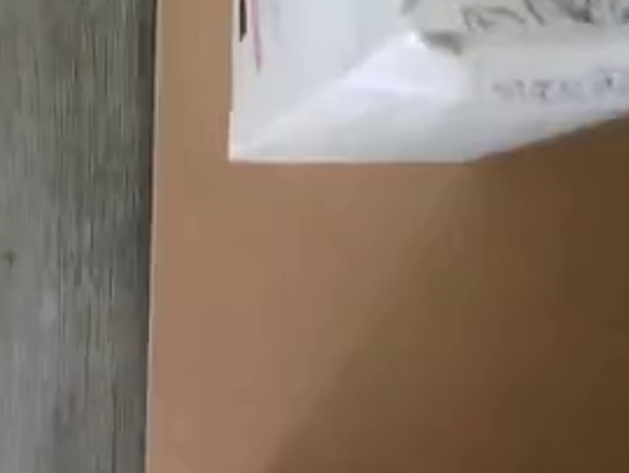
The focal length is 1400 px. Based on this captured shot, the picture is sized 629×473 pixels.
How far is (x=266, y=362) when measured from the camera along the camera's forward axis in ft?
1.188

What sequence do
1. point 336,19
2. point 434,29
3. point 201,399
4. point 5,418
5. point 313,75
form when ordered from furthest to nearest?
point 5,418
point 201,399
point 313,75
point 336,19
point 434,29

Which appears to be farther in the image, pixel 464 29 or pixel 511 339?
pixel 511 339

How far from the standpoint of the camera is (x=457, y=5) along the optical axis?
184mm

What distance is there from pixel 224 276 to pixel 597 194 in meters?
0.101

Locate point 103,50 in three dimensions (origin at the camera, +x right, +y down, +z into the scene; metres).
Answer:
(-0.065, -0.057, 0.426)

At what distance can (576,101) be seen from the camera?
0.224 meters

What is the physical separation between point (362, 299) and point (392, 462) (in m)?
0.042

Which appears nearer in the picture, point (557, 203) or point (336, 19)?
point (336, 19)

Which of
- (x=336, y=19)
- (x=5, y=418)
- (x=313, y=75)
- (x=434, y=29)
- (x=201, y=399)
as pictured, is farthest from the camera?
(x=5, y=418)

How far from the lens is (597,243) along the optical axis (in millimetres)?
377

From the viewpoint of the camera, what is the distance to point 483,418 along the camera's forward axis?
371 millimetres

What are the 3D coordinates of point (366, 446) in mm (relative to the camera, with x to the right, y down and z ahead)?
(13, 53, 365)

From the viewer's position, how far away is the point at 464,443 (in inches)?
14.55

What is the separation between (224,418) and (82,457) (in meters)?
0.079

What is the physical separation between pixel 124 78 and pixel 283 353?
11.4 cm

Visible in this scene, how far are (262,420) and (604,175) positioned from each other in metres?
0.111

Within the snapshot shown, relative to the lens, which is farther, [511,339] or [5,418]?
[5,418]

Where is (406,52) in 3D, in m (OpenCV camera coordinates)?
(0.013, -0.025, 0.193)

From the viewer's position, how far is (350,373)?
36.6cm

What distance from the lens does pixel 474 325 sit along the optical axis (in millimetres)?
372

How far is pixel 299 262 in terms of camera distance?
36.5cm

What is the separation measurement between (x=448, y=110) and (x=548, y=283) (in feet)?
0.473
